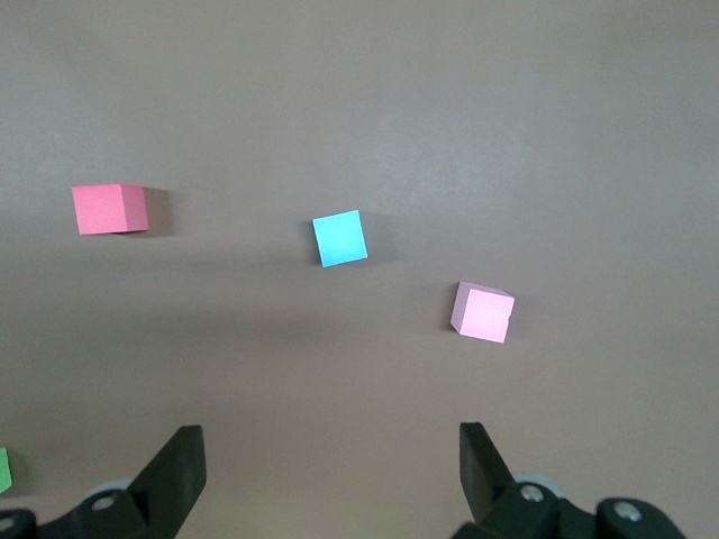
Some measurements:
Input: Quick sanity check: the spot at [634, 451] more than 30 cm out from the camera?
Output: Yes
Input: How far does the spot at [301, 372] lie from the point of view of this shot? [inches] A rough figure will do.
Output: Roughly 25 in
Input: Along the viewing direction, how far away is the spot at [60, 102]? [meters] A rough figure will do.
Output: Roughly 0.57 m
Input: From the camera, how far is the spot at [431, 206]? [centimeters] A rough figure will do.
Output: Roughly 59 cm
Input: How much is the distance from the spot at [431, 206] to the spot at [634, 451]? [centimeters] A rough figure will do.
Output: Roughly 48 cm
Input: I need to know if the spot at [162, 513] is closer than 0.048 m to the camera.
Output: No
